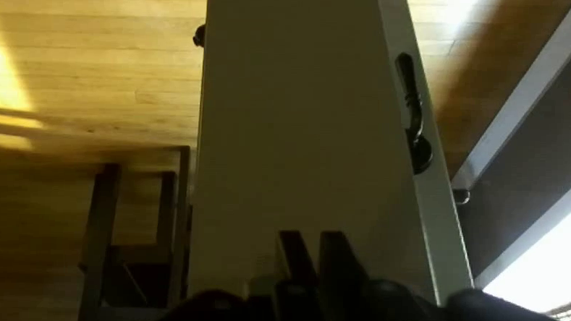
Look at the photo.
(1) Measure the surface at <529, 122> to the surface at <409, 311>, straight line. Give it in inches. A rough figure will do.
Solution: Looks like 73 in.
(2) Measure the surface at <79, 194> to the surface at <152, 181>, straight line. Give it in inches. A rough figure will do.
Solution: Looks like 14 in.
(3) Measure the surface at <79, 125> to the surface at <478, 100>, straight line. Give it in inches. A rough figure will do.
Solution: Looks like 55 in.
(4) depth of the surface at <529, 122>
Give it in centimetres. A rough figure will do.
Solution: That's 182 cm.
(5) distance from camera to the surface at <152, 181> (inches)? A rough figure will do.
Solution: About 85 in from the camera.
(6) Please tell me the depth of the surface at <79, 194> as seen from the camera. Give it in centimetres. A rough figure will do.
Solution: I'd estimate 222 cm.
